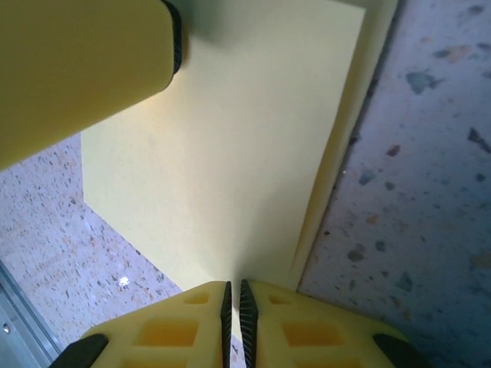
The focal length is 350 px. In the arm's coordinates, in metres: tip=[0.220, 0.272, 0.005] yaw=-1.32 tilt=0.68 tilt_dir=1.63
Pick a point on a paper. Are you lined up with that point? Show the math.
Paper: at (241, 130)
Going straight down, the gripper lands at: (242, 295)
Offset right in the image ≈ 0.000 m
Offset up in the image ≈ 0.045 m
Image right, in the arm's axes = (cos(yaw), sin(yaw)) = (cos(-1.32), sin(-1.32)) = (0.248, -0.969)
Image up, in the arm's axes = (-sin(yaw), cos(yaw)) = (0.969, 0.248)
Move = offset right × image right + offset up × image up = 0.000 × (0.248, -0.969) + 0.045 × (0.969, 0.248) = (0.044, 0.011) m
New position = tip + move = (0.220, 0.272) + (0.044, 0.011) = (0.264, 0.283) m
Length of the move = √(0.044² + 0.011²) = 0.045 m
Lined up (within 0.02 m)? 0.045 ≥ 0.02, so no
